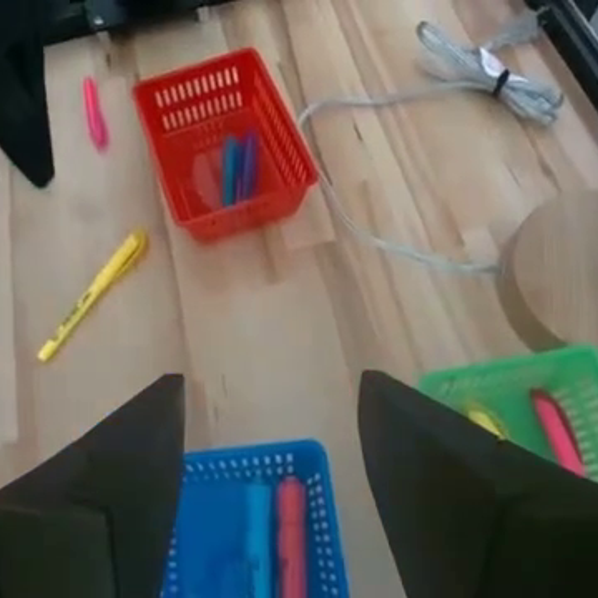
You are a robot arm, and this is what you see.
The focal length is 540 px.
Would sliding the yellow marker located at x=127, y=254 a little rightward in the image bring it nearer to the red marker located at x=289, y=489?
yes

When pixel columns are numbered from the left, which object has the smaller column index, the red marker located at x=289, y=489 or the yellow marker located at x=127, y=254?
the yellow marker

